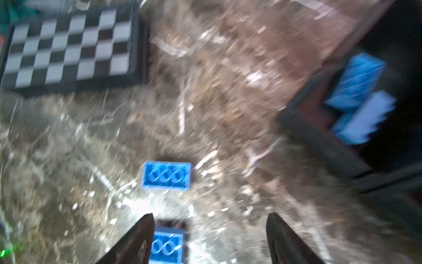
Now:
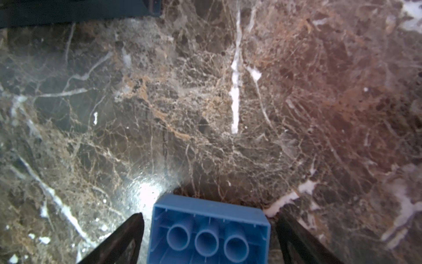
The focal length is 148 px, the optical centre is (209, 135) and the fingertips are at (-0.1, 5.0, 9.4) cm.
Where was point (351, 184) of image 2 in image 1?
[230, 151]
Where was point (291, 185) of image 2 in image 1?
[206, 153]
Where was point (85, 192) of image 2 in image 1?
[113, 167]
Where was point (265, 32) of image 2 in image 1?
[194, 89]
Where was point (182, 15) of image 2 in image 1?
[158, 83]
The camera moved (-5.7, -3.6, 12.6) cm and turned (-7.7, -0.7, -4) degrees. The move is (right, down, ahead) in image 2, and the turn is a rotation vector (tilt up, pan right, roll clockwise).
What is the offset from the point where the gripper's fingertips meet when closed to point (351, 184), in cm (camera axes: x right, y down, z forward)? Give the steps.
Match in image 1: (230, 151)
Lens distortion: small
Corrected for the turn = (230, 151) rotated by (7.7, 0.7, 4) degrees = (231, 133)
Disparity in x = 231 − 351 = -120 px
Pixels from centre = 231 − 209 = 22 px
Depth = (focal length × move right − pixels from centre × move ahead) / disparity = (148 × (-5.7) − 22 × 12.6) / (-120) = (-843.6 − 277.2) / (-120) = -1120.8 / (-120) = 9.3 cm
Right of the camera ≈ 9.0 cm
Down from the camera ≈ 2.9 cm
From the fingertips = (right, down, depth) − fingertips = (9.0, 2.9, 9.3) − (-0.1, 5.0, 9.4) = (9.1, -2.1, -0.1) cm
Would closing now pinch that exact spot? no
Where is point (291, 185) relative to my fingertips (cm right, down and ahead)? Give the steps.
Match in image 1: (206, 153)
Lens distortion: small
Corrected for the turn = (206, 153) rotated by (7.7, 0.7, 4) degrees = (207, 133)
Disparity in x = 207 − 291 = -84 px
Pixels from centre = 207 − 209 = -2 px
Depth = (focal length × move right − pixels from centre × move ahead) / disparity = (148 × (-5.7) − (-2) × 12.6) / (-84) = (-843.6 − (-25.2)) / (-84) = -818.4 / (-84) = 9.7 cm
Right of the camera ≈ 5.4 cm
Down from the camera ≈ 3.0 cm
From the fingertips = (right, down, depth) − fingertips = (5.4, 3.0, 9.7) − (-0.1, 5.0, 9.4) = (5.5, -2.0, 0.3) cm
Would closing now pinch that exact spot? no
